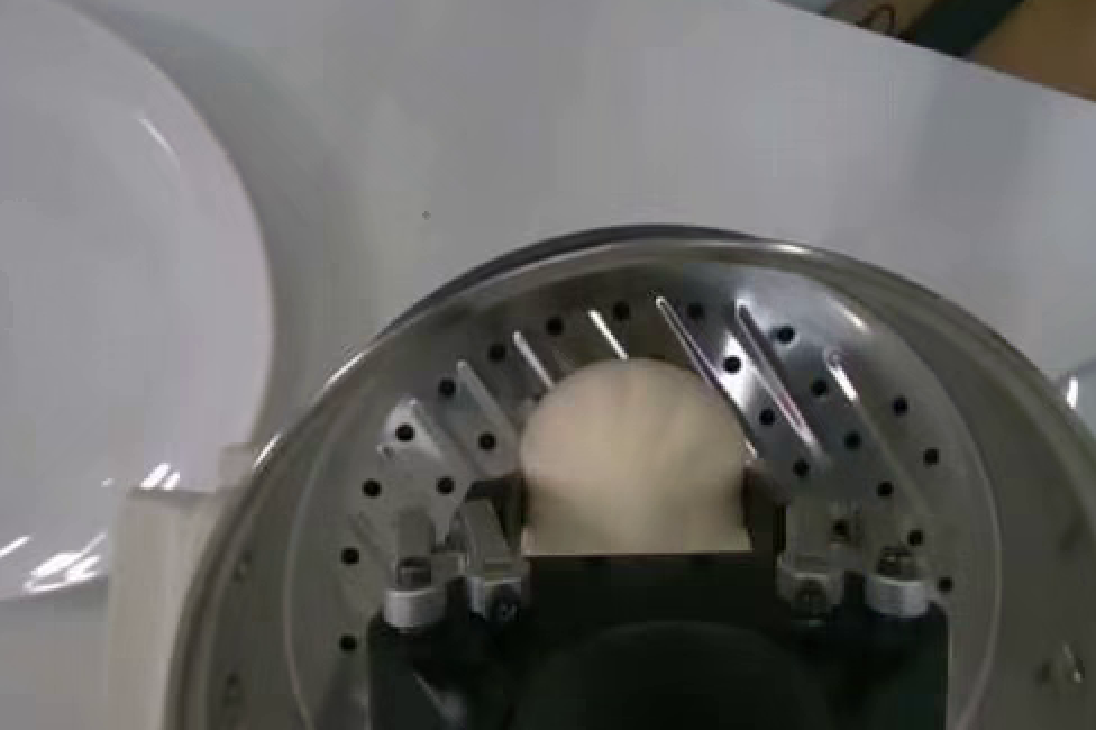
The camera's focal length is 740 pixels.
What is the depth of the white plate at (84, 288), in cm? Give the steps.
Physical size ≈ 29.3 cm
Edge pixels: (81, 19), (81, 580)
Apparent size = 580 - 19 = 561 px
Distance = focal length * physical size / apparent size = 740 * 29.3 / 561 = 38.6 cm
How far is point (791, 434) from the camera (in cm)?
28.6
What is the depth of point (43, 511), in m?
0.407
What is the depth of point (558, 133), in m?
0.402
